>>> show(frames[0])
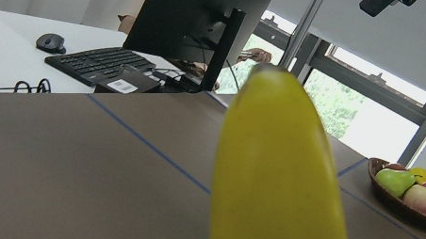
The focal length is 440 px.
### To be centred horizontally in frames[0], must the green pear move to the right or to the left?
left

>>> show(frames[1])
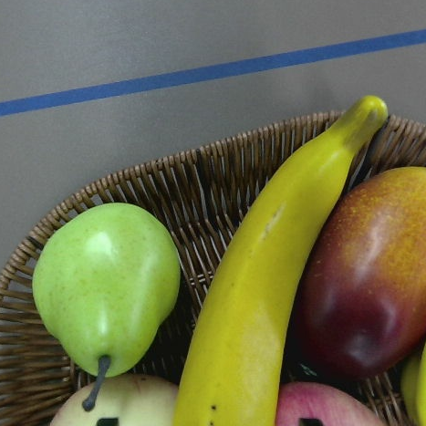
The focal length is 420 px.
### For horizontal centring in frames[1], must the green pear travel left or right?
right

